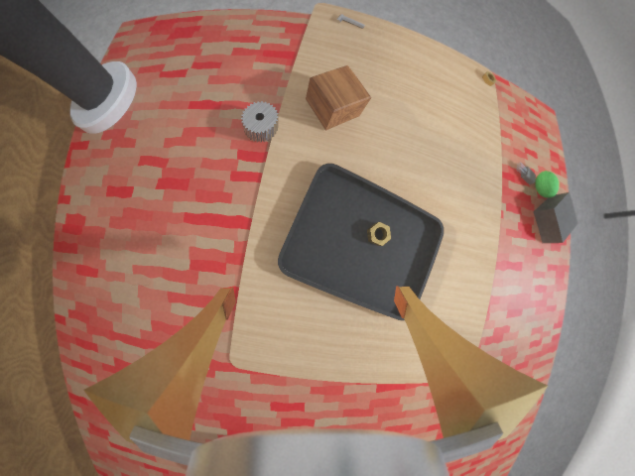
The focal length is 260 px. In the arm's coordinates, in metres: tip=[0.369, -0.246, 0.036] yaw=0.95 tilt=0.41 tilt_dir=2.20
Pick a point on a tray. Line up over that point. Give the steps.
Tray: at (345, 249)
Going straight down, the gripper lands at: (302, 279)
Gap right in the picture ≈ 0.040 m
Gap up in the picture ≈ 0.026 m
Picture right, in the arm's axes = (cos(yaw), sin(yaw)) = (cos(0.95), sin(0.95)) = (0.582, 0.813)
Picture up, in the arm's axes = (-sin(yaw), cos(yaw)) = (-0.813, 0.582)
Move = gap right × picture right + gap up × picture up = 0.040 × (0.582, 0.813) + 0.026 × (-0.813, 0.582) = (0.002, 0.048) m
Target = tip + move = (0.369, -0.246) + (0.002, 0.048) = (0.371, -0.198) m
Distance to move = √(0.002² + 0.048²) = 0.048 m
Lined up before the move (within 0.02 m)? 0.048 ≥ 0.02, so no
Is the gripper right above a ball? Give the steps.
Ball: at (547, 183)
Going straight down, the gripper lands at: (302, 279)
Gap right in the picture ≈ 0.332 m
Gap up in the picture ≈ 0.110 m
Picture right, in the arm's axes = (cos(yaw), sin(yaw)) = (cos(0.95), sin(0.95)) = (0.582, 0.813)
Picture up, in the arm's axes = (-sin(yaw), cos(yaw)) = (-0.813, 0.582)
Move = gap right × picture right + gap up × picture up = 0.332 × (0.582, 0.813) + 0.110 × (-0.813, 0.582) = (0.104, 0.334) m
Target = tip + move = (0.369, -0.246) + (0.104, 0.334) = (0.473, 0.088) m
Distance to move = √(0.104² + 0.334²) = 0.350 m
Lined up (within 0.02 m)? 0.350 ≥ 0.02, so no
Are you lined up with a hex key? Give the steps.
Hex key: at (349, 20)
Going straight down, the gripper lands at: (302, 279)
Gap right in the picture ≈ 0.057 m
Gap up in the picture ≈ 0.311 m
Picture right, in the arm's axes = (cos(yaw), sin(yaw)) = (cos(0.95), sin(0.95)) = (0.582, 0.813)
Picture up, in the arm's axes = (-sin(yaw), cos(yaw)) = (-0.813, 0.582)
Move = gap right × picture right + gap up × picture up = 0.057 × (0.582, 0.813) + 0.311 × (-0.813, 0.582) = (-0.220, 0.227) m
Target = tip + move = (0.369, -0.246) + (-0.220, 0.227) = (0.149, -0.019) m
Distance to move = √((-0.220)² + 0.227²) = 0.316 m
Lined up (within 0.02 m)? 0.316 ≥ 0.02, so no
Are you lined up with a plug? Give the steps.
Plug: at (526, 174)
Going straight down, the gripper lands at: (302, 279)
Gap right in the picture ≈ 0.305 m
Gap up in the picture ≈ 0.124 m
Picture right, in the arm's axes = (cos(yaw), sin(yaw)) = (cos(0.95), sin(0.95)) = (0.582, 0.813)
Picture up, in the arm's axes = (-sin(yaw), cos(yaw)) = (-0.813, 0.582)
Move = gap right × picture right + gap up × picture up = 0.305 × (0.582, 0.813) + 0.124 × (-0.813, 0.582) = (0.077, 0.320) m
Target = tip + move = (0.369, -0.246) + (0.077, 0.320) = (0.446, 0.074) m
Distance to move = √(0.077² + 0.320²) = 0.329 m
Lined up (within 0.02 m)? 0.329 ≥ 0.02, so no
